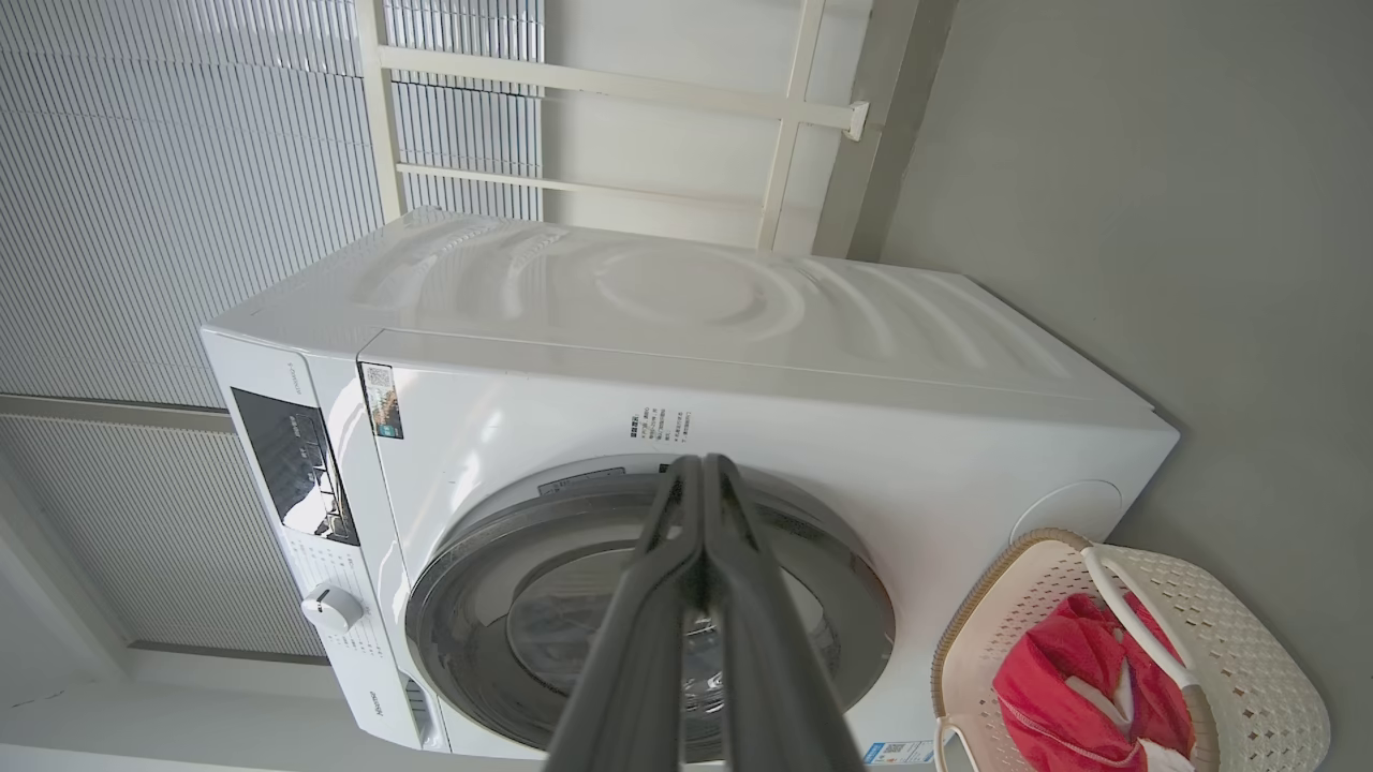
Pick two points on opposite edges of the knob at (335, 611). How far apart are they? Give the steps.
Real span: about 5.5 cm
Edges: (313, 589), (350, 626)
Span in pixels = sqrt((350 - 313)^2 + (626 - 589)^2) = 52 px
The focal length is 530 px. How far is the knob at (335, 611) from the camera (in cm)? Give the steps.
Distance from the camera = focal length * real span / span in pixels = 530 * 5.5 / 52 = 56.1 cm
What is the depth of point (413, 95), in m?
1.110
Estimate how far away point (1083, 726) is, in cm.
40.8
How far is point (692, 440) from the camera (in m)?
0.433
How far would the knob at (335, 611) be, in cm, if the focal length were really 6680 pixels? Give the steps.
Distance from the camera = focal length * real span / span in pixels = 6680 * 5.5 / 52 = 706.5 cm
